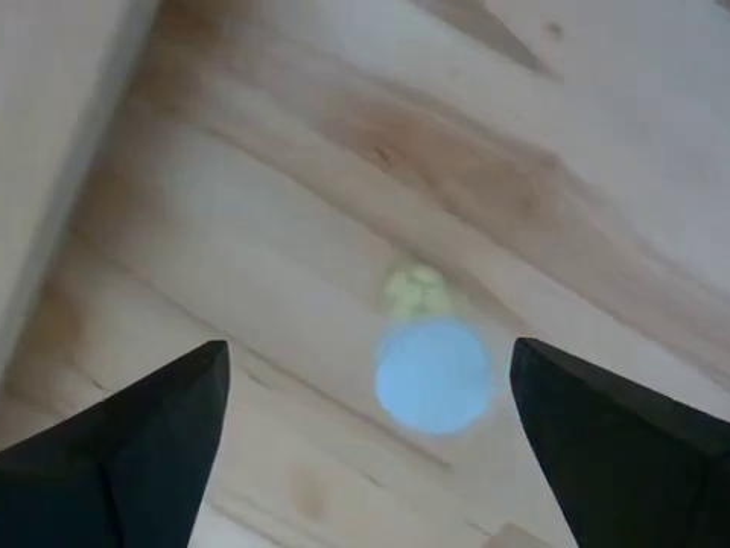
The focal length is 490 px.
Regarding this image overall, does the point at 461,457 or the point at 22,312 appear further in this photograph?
the point at 461,457

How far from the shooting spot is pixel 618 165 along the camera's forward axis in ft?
0.505

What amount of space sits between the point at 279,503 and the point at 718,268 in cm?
17.5

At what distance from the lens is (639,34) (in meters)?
0.144

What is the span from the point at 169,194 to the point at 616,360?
0.524ft

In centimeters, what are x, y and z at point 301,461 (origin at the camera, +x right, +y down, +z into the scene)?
(-2.5, 7.2, 18.7)

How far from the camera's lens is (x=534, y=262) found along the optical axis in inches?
6.42

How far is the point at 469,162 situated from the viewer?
0.155 m

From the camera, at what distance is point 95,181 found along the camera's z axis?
0.517 feet

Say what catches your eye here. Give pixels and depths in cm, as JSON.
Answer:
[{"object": "pale bottle", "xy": [431, 370], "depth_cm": 10.9}]

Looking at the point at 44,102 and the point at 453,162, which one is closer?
the point at 44,102

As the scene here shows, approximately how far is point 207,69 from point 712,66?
146 millimetres

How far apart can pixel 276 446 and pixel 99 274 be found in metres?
0.091

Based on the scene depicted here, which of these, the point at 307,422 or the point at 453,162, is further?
the point at 307,422

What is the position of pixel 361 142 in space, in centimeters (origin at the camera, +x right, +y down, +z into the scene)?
(-0.1, -4.1, 15.4)

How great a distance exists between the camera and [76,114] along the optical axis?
113 mm

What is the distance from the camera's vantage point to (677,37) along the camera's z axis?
14.4cm

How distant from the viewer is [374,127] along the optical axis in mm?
152
